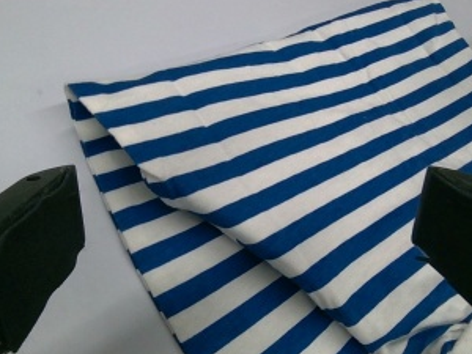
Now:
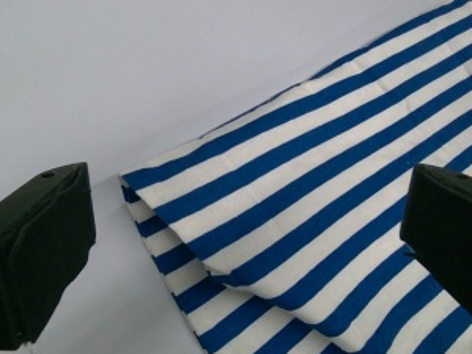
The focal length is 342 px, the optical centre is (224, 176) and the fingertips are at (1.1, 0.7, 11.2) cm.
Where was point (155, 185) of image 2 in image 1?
[100, 95]
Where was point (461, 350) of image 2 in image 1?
[413, 287]
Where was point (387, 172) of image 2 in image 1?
[344, 123]
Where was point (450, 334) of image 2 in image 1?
[402, 272]
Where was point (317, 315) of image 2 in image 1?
[256, 234]
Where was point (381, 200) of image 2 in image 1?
[335, 146]
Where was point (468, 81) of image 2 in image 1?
[427, 59]
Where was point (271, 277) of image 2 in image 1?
[210, 191]
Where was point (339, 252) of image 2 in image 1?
[287, 183]
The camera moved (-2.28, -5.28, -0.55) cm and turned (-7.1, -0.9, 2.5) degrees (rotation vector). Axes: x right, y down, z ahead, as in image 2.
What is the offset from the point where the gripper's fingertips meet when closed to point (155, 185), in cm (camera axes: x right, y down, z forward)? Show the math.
Match in image 1: (100, 95)
Lens distortion: small
Without the rotation = (100, 95) rotated by (7.1, 0.9, -2.5) degrees = (97, 55)
Parallax in y = 55 − 185 = -130 px
Pixels from centre = 55 − 176 = -121 px
Depth = (focal length × move down − pixels from centre × move ahead) / parallax = (342 × (-5.28) − (-121) × (-0.55)) / (-130) = (-1805.76 − 66.55) / (-130) = -1872.31 / (-130) = 14.4 cm
Right of the camera = (x − centre x) × depth / focal length = (155 − 224) × 14.4 / 342 = -2.9 cm
Down from the camera = (y − centre y) × depth / focal length = (185 − 176) × 14.4 / 342 = 0.4 cm
From the fingertips = (right, down, depth) − fingertips = (-2.9, 0.4, 14.4) − (1.1, 0.7, 11.2) = (-4.0, -0.3, 3.2) cm
Between the fingers? no
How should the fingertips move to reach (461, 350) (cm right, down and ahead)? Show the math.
Match in image 1: (413, 287)
Lens distortion: small
Without the rotation = (413, 287) rotated by (7.1, 0.9, -2.5) degrees = (418, 234)
Parallax in y = 234 − 350 = -116 px
Pixels from centre = 234 − 176 = 58 px
Depth = (focal length × move down − pixels from centre × move ahead) / parallax = (342 × (-5.28) − 58 × (-0.55)) / (-116) = (-1805.76 − (-31.9)) / (-116) = -1773.86 / (-116) = 15.3 cm
Right of the camera ≈ 10.7 cm
Down from the camera ≈ 7.9 cm
From the fingertips = (right, down, depth) − fingertips = (10.7, 7.9, 15.3) − (1.1, 0.7, 11.2) = (9.6, 7.2, 4.1) cm
Between the fingers? no
